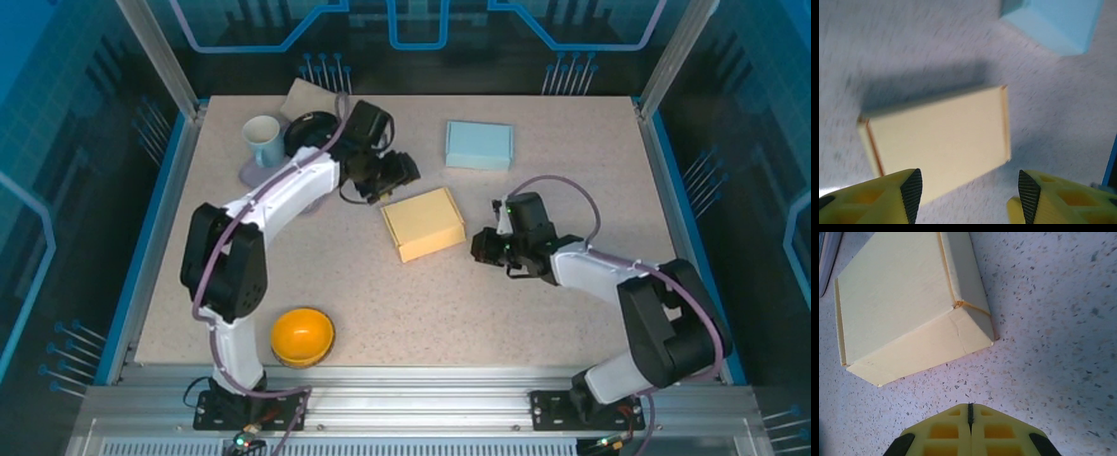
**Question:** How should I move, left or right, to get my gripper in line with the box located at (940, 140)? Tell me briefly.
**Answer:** From what I can see, left.

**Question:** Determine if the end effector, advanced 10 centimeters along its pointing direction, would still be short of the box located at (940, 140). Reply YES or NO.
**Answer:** NO

